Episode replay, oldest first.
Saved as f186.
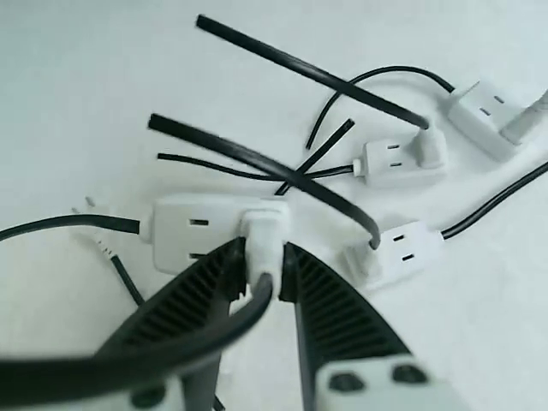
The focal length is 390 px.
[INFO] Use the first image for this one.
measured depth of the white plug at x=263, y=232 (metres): 0.14
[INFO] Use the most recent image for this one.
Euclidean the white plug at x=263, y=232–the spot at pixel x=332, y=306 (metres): 0.04
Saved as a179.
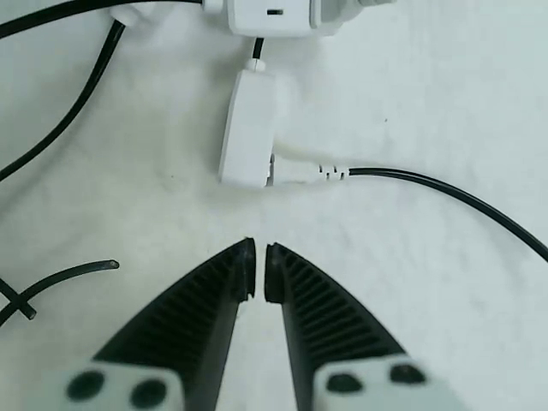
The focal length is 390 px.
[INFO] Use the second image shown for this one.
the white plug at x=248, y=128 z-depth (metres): 0.16
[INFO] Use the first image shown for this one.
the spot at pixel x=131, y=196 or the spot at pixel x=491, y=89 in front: spot at pixel x=491, y=89
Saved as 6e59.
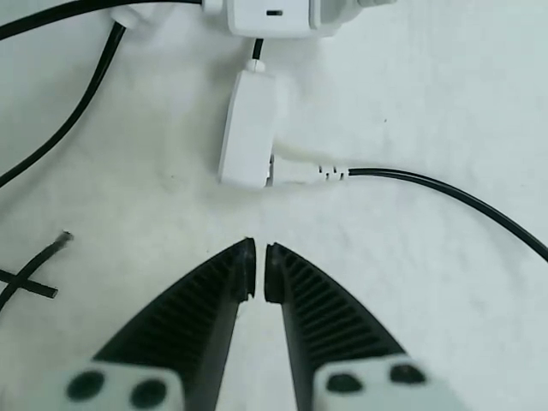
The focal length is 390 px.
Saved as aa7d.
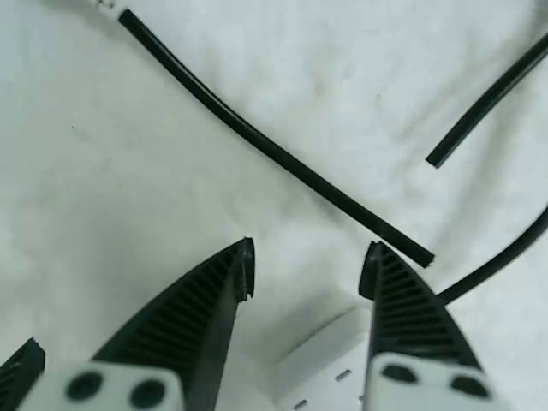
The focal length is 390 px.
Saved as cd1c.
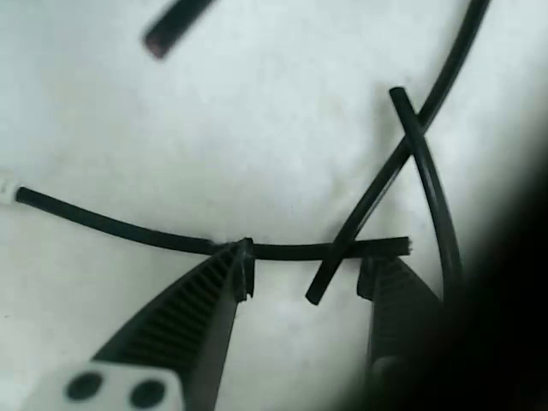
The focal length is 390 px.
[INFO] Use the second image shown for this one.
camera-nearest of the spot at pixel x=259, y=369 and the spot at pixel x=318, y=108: spot at pixel x=318, y=108
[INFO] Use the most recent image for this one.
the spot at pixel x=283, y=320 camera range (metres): 0.14
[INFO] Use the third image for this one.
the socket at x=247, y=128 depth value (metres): 0.16
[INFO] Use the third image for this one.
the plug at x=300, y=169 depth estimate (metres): 0.17
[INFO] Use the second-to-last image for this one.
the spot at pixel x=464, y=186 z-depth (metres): 0.14
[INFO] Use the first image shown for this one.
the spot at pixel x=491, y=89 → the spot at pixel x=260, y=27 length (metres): 0.18
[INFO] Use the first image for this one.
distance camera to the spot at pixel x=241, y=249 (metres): 0.13
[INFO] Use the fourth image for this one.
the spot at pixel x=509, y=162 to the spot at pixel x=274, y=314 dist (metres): 0.11
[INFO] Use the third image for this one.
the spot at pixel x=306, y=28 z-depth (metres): 0.16
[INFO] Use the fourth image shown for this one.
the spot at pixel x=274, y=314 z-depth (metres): 0.17
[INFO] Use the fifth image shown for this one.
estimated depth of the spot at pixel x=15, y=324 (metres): 0.18
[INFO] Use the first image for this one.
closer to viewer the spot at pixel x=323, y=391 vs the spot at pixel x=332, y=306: spot at pixel x=323, y=391
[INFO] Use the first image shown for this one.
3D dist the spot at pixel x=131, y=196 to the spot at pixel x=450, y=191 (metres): 0.23
